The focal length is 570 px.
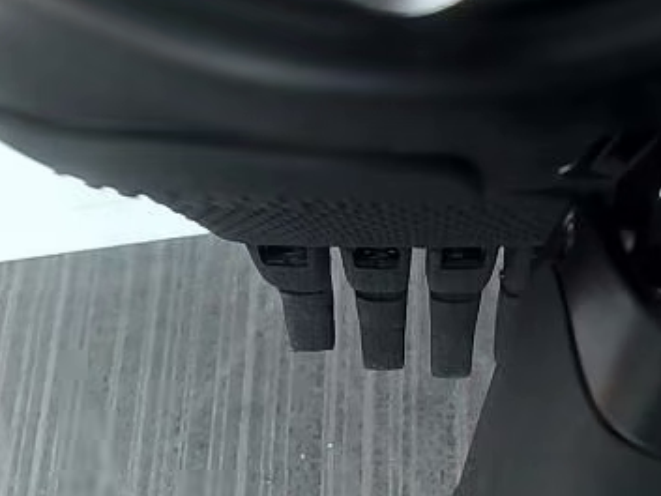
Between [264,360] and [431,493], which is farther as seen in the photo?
[264,360]

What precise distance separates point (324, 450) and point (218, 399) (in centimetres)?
13.5

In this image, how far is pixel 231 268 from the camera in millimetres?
688

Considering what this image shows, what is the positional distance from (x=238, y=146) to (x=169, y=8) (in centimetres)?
1.2

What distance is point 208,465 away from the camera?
61.6cm

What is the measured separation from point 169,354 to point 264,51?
0.66m

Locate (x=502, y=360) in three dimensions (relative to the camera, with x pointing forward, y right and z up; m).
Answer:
(0.073, 0.023, -0.015)

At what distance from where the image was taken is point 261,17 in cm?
5.3

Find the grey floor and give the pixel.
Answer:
[100,487]

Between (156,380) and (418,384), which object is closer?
(418,384)

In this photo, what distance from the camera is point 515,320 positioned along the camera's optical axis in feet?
0.23

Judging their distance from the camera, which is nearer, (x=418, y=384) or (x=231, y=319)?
(x=418, y=384)

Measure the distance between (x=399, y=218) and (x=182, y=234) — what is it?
0.68 m

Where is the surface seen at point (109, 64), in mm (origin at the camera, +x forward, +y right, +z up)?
(58, -19, 15)

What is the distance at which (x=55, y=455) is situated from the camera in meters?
0.68

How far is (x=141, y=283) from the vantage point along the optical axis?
727mm

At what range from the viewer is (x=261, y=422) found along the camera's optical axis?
613mm

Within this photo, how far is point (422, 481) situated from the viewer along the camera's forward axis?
53.6cm
